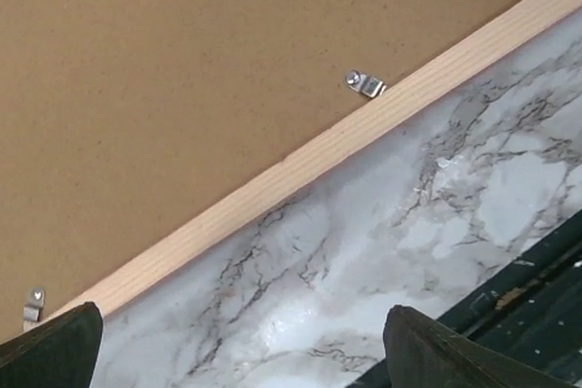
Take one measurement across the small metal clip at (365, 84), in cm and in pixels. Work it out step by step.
Physical span ≈ 2.1 cm
Edges: (346, 75), (382, 92)
Apparent span = √((382 - 346)² + (92 - 75)²) = 40 px
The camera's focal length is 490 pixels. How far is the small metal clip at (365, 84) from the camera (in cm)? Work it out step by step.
Depth = focal length × physical span / apparent span = 490 × 2.1 / 40 = 25.7 cm
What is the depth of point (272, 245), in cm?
28.3
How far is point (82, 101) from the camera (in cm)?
26.4
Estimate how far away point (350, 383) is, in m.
0.298
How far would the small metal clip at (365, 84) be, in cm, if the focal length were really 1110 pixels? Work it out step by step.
Depth = focal length × physical span / apparent span = 1110 × 2.1 / 40 = 58.3 cm
